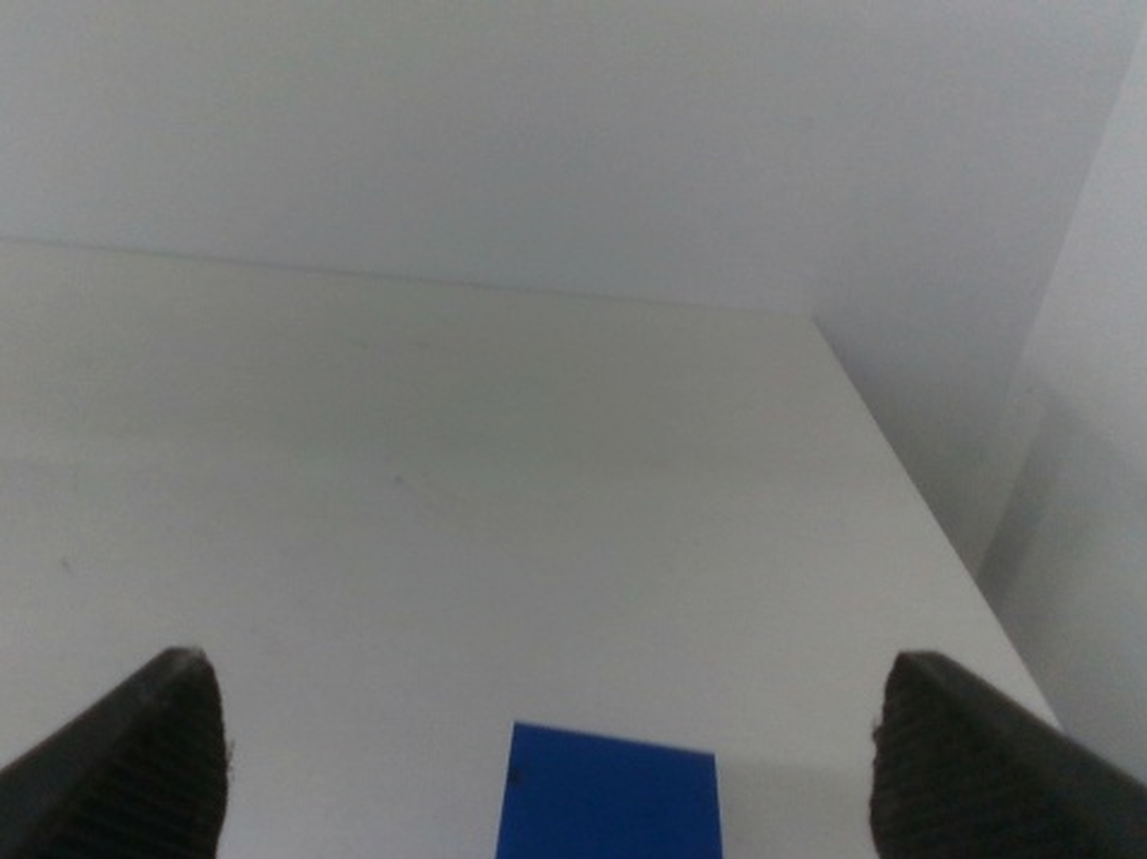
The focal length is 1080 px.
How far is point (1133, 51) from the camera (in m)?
0.589
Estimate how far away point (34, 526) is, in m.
0.397
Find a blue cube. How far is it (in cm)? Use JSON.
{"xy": [613, 795], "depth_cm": 25.5}
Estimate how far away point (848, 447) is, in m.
0.528
